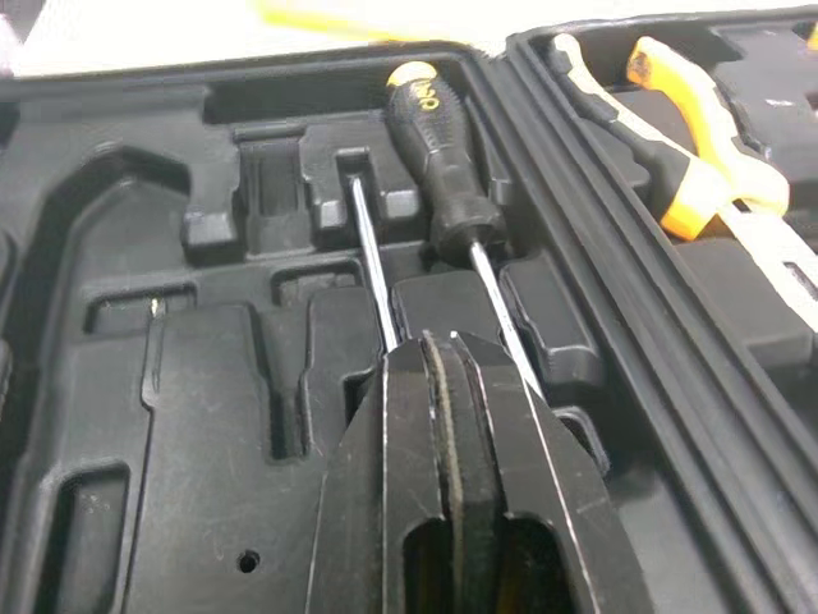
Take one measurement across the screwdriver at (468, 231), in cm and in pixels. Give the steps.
Physical size ≈ 2.0 cm
Edges: (434, 245), (503, 219)
Size in pixels = √((503 - 434)² + (245 - 219)²) = 74 px
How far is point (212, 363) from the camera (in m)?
0.11
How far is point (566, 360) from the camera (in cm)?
11.1
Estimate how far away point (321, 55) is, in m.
0.18
